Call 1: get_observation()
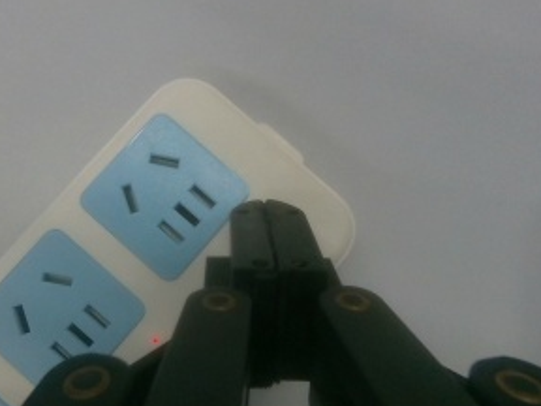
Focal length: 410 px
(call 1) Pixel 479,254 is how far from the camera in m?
0.152 m
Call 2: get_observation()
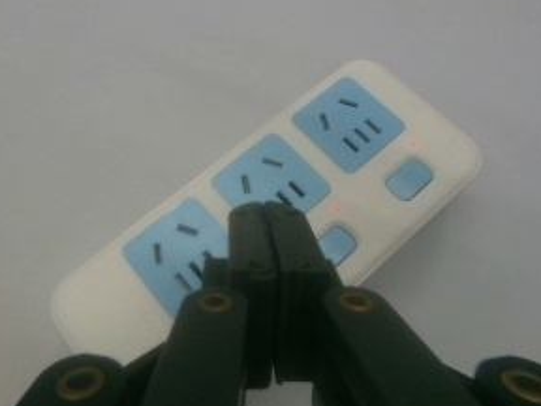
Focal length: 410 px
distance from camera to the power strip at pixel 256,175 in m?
0.158 m
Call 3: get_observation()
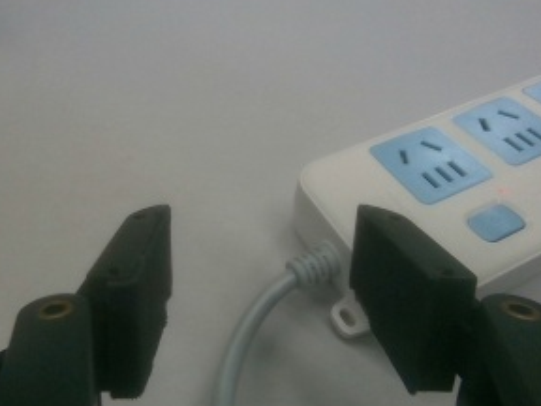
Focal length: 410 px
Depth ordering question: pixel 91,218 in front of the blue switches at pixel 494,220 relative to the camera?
nope
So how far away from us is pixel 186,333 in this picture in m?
0.147 m
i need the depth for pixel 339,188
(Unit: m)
0.154 m
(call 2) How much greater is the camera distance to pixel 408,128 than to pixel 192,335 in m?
0.109 m
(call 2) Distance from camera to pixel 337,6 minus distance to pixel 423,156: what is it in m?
0.066 m
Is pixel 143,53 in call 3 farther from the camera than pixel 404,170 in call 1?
yep
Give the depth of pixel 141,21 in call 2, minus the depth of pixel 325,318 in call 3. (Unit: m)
0.068 m
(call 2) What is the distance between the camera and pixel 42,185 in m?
0.183 m
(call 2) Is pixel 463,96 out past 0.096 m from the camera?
yep
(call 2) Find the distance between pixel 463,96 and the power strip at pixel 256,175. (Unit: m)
0.122 m
